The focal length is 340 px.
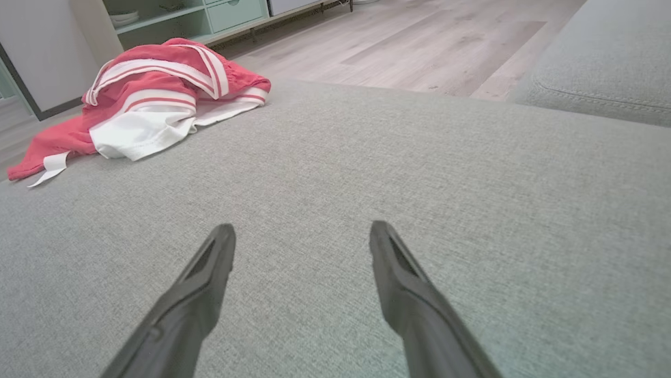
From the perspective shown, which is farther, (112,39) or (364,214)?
(112,39)

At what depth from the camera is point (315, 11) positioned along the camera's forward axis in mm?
3006

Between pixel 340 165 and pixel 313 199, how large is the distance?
0.042 metres

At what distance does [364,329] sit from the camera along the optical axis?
144 millimetres

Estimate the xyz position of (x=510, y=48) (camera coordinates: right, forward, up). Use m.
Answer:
(0.788, 1.634, 0.637)

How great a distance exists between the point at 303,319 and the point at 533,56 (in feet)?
5.641

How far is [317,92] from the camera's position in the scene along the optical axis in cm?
40.4

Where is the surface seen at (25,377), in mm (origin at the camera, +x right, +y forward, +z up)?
(-162, 150, -99)

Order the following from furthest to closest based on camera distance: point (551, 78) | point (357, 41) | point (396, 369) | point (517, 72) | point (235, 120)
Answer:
point (357, 41), point (517, 72), point (551, 78), point (235, 120), point (396, 369)

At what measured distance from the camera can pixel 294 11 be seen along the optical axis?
7.773 ft

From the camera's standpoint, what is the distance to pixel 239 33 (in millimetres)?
2089

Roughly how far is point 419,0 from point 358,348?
130.25 inches

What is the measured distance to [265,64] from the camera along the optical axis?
193.0 centimetres

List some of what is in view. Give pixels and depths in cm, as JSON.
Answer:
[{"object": "garment", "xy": [153, 104], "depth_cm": 33.1}]

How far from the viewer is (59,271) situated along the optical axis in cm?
20.3

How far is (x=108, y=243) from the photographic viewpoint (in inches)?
8.48

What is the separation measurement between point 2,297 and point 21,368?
0.250 feet

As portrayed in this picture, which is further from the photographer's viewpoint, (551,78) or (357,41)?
(357,41)
